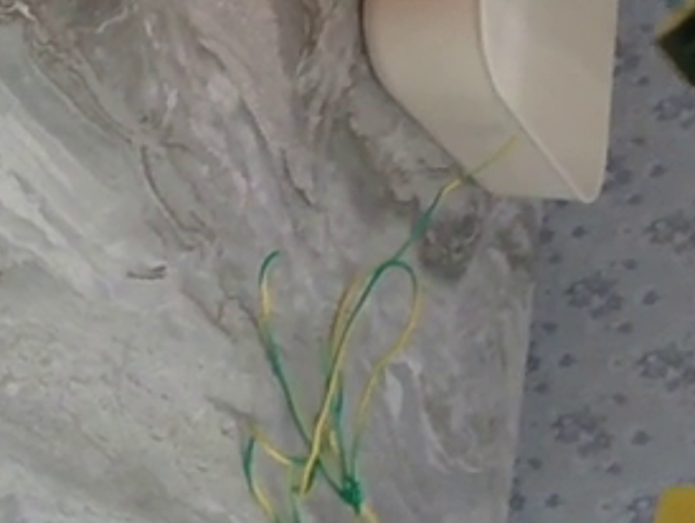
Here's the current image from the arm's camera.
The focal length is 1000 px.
- nearer the camera, the point at 74,123 or the point at 643,427: The point at 74,123
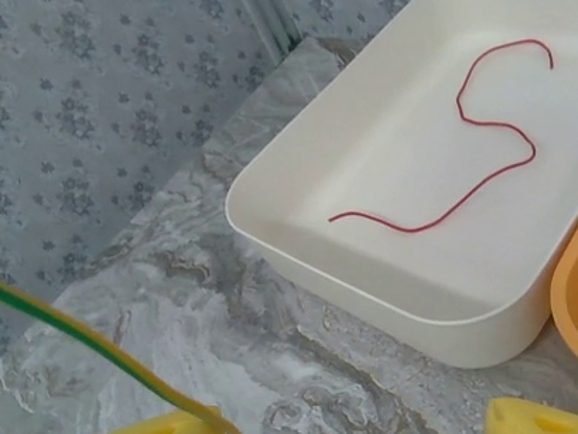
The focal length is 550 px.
- nearer the camera, the point at 433,44 or the point at 188,366: The point at 188,366
